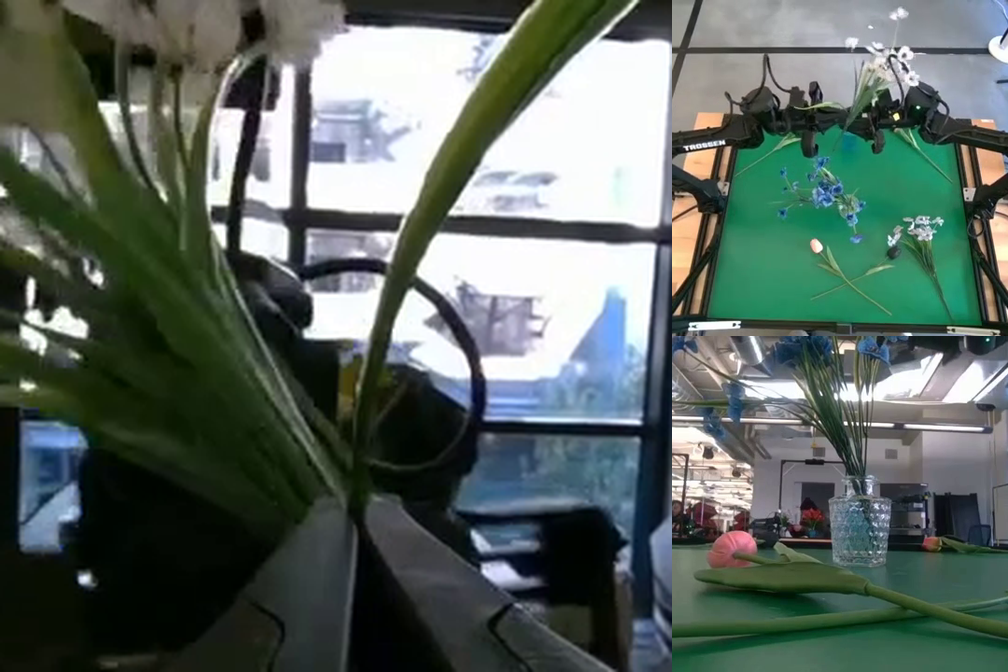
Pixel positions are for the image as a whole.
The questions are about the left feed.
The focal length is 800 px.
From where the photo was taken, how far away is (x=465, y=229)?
11.237 ft

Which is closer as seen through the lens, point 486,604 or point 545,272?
point 486,604

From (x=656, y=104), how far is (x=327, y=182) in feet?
4.569

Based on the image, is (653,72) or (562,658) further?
(653,72)

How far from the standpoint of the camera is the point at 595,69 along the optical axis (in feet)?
11.132

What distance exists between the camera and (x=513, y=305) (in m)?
3.457

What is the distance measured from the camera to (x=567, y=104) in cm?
339.4

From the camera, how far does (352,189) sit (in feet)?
10.931

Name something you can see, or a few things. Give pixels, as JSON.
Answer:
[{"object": "bunched green stems", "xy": [272, 437]}]

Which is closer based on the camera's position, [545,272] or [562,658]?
[562,658]

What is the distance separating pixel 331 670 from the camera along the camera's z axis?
59 millimetres

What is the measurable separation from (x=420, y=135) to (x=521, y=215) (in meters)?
0.533

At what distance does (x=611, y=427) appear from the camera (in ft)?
11.397

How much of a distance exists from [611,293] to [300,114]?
1.509m

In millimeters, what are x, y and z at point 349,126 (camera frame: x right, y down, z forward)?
(47, -849, 3301)

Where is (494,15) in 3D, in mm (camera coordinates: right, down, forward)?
(610, -1248, 3229)

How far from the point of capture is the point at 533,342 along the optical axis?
3469 mm

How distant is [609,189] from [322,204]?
1.199m
